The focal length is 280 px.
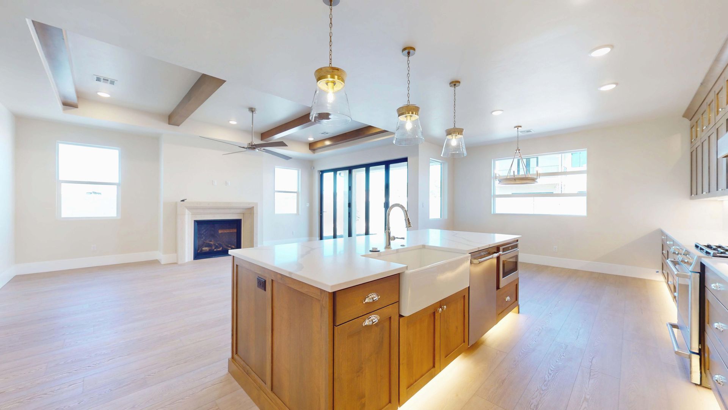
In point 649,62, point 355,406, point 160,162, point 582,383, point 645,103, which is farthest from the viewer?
point 160,162

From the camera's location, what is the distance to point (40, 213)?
4684mm

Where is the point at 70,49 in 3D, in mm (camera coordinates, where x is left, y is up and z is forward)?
(3090, 1640, 2904)

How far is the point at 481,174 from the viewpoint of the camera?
623 centimetres

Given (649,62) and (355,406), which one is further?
(649,62)

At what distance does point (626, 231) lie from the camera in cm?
462

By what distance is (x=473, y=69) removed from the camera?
279cm

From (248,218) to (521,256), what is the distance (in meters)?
6.16

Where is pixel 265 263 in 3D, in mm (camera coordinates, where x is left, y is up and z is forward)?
(573, -340, 1599)

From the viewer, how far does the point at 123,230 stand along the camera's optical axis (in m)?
5.48

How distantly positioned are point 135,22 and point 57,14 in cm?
48

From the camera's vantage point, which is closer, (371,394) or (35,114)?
(371,394)

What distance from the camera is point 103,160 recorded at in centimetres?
529

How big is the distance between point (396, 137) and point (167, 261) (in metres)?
5.51

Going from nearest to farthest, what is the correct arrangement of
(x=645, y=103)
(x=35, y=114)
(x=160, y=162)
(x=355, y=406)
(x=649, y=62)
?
(x=355, y=406), (x=649, y=62), (x=645, y=103), (x=35, y=114), (x=160, y=162)

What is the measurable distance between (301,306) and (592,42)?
3.02 m

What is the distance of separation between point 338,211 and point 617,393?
653cm

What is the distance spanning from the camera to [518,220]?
5.76 m

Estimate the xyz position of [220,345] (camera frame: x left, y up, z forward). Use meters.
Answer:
(1.25, -1.22, 2.40)

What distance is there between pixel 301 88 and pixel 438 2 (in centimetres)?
185

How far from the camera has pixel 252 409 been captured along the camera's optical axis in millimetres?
1663

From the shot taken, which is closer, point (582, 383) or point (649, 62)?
point (582, 383)

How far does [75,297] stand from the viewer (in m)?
3.49
